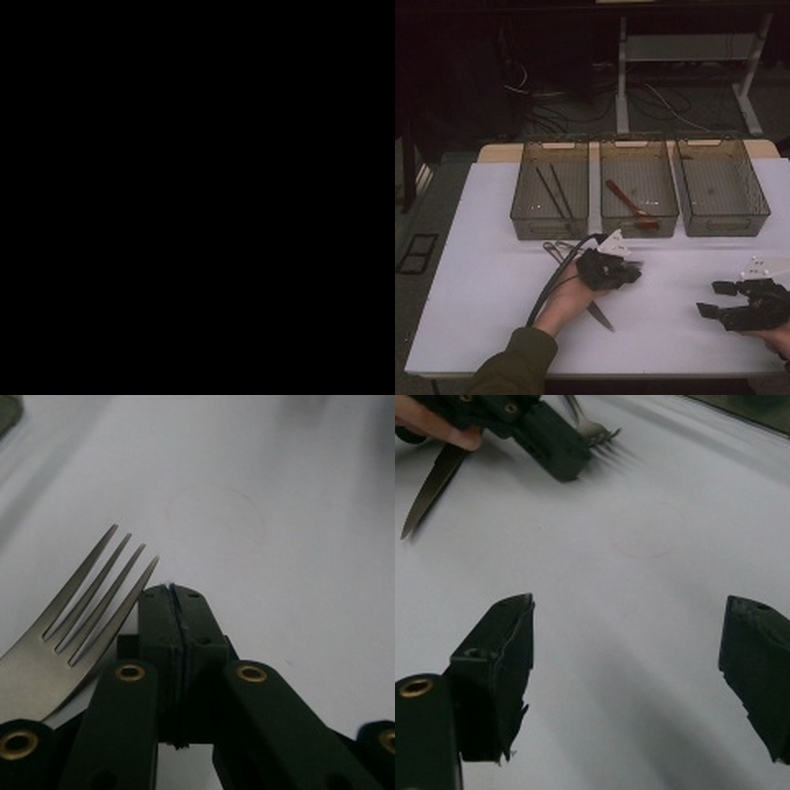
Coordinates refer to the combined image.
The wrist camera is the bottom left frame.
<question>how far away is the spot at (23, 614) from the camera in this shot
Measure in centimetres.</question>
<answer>10.7 centimetres</answer>
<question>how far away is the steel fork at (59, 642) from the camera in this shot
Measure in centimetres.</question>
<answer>10.6 centimetres</answer>
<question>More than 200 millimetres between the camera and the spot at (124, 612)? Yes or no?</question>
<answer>No</answer>
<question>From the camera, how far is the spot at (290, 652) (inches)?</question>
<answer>4.8 inches</answer>
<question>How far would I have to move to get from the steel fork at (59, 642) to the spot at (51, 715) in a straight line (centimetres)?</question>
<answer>2.2 centimetres</answer>
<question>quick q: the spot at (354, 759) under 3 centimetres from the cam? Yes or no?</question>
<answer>No</answer>
